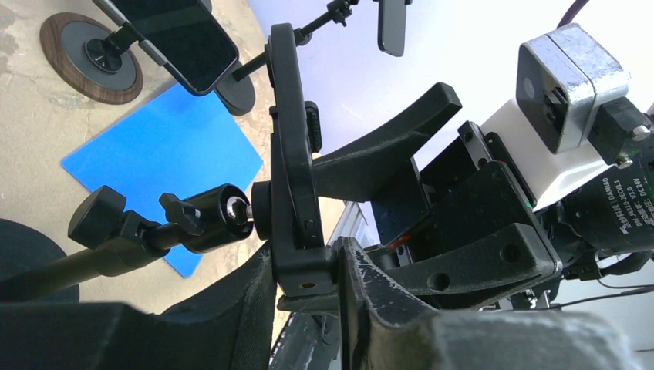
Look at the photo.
Query: gripper close to the black phone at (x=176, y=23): should it move right or left to back off?
Result: right
Query: In terms of horizontal position, does the gripper sit left of the stand at (x=94, y=63)? (Y/N)
Result: N
Query: Moving forward 400 mm, would the gripper's fingertips go farther than the black phone? (Y/N)
Result: Y
Query: Determine whether a 350 mm forward translation of the gripper leaves the fingertips short of the point level with the stand at (x=94, y=63). (Y/N)
Result: N
